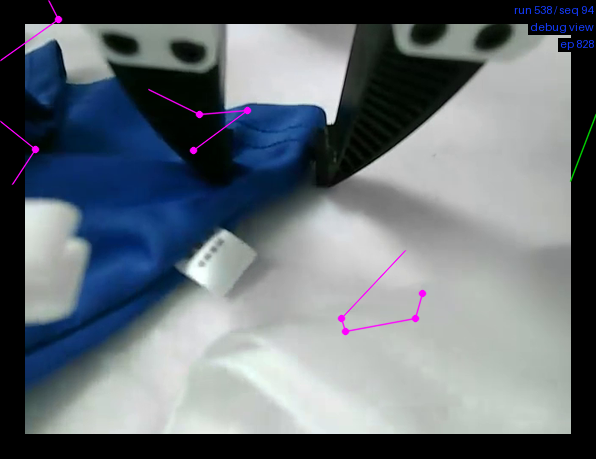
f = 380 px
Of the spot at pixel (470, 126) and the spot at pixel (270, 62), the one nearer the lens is the spot at pixel (470, 126).
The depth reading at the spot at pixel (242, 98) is 167 millimeters.
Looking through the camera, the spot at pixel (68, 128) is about 146 millimeters away.
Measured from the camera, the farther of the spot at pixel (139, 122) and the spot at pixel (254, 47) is the spot at pixel (254, 47).
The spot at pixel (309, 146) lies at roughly 135 millimeters from the camera.
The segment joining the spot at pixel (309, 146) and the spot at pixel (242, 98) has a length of 51 millimeters.
